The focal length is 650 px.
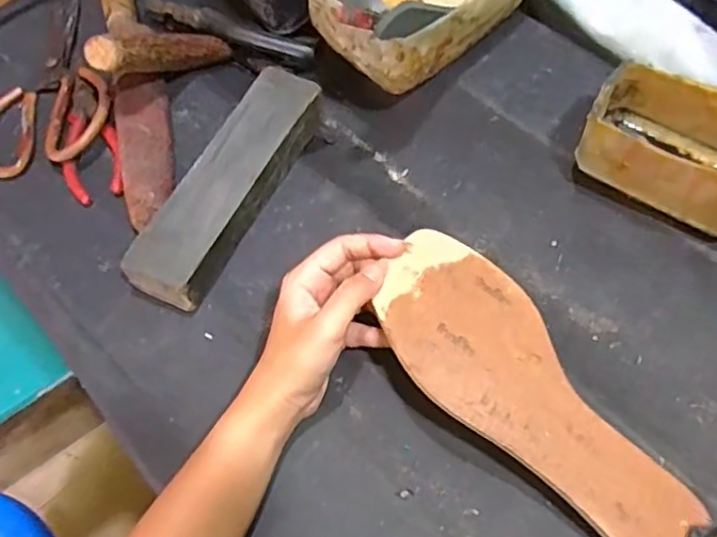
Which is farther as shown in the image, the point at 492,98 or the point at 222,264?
the point at 492,98

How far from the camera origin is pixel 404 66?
1.593ft

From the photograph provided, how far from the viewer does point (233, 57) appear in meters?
0.589

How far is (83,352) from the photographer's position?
17.38 inches

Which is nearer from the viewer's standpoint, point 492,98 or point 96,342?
point 96,342

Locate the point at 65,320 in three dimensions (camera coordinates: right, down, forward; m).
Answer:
(-0.200, 0.035, 0.453)

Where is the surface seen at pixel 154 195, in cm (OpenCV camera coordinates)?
(-15.0, -5.4, 48.5)

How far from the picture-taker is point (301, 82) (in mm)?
498

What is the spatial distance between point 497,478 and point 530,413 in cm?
5.4

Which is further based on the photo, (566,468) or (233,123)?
(233,123)

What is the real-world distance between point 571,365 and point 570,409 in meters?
0.069

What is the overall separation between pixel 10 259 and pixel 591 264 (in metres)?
0.421

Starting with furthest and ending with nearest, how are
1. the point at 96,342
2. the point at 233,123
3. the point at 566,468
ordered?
the point at 233,123, the point at 96,342, the point at 566,468

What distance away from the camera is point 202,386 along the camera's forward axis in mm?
428

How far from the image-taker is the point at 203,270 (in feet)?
1.445

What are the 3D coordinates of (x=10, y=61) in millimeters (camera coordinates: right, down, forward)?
(-303, -181, 579)

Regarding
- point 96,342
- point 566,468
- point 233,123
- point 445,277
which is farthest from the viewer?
point 233,123

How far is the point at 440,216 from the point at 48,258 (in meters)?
0.292

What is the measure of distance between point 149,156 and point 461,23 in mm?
256

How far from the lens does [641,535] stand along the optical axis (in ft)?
1.123

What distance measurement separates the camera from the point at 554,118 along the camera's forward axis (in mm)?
505

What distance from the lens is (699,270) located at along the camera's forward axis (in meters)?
0.445

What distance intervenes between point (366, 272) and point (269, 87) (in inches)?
7.53
